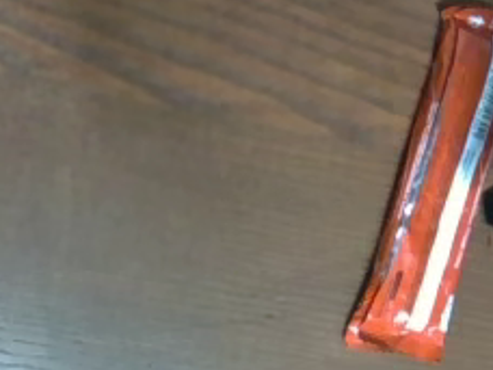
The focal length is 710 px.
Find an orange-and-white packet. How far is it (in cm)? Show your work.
Pixel: (401, 319)
Opposite edges: (391, 351), (492, 11)
Size in pixels = √((492 − 391)² + (351 − 11)²) = 355 px
Actual size ≈ 17.8 cm
Distance = focal length × actual size ÷ size in pixels = 710 × 17.8 ÷ 355 = 35.6 cm
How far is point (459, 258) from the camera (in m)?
0.349
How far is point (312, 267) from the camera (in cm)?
35.5
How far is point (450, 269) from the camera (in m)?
0.347
